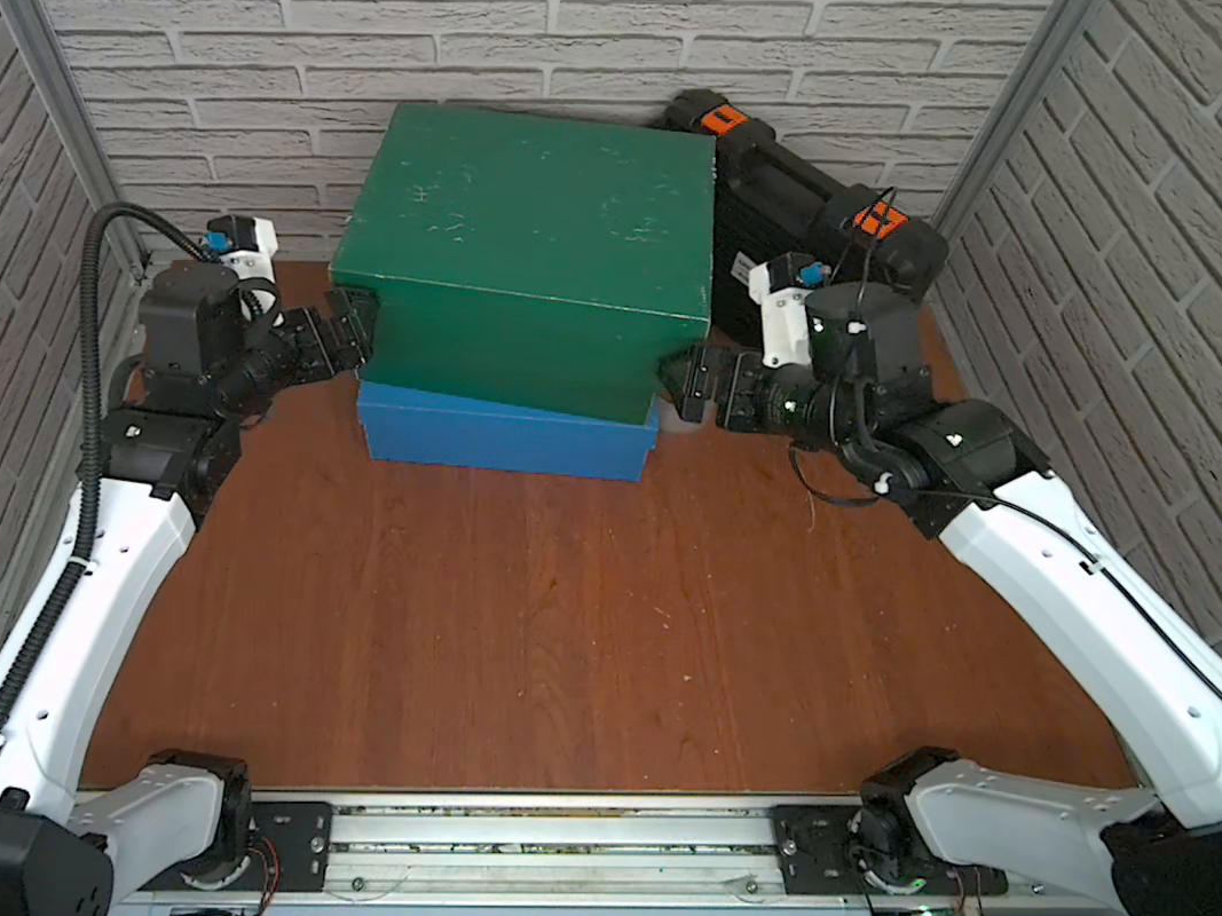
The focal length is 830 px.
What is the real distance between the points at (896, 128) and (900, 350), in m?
0.692
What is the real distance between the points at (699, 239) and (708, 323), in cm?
9.6
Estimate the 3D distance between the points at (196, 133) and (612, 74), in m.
0.555
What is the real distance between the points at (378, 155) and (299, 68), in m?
0.286
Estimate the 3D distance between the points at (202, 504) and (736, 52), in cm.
82.5
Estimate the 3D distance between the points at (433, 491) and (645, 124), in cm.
55.6
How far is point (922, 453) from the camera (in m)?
0.508
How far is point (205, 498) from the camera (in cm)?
54.3
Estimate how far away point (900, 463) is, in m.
0.513
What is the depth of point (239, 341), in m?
0.585
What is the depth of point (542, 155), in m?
0.835
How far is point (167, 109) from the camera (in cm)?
108.3
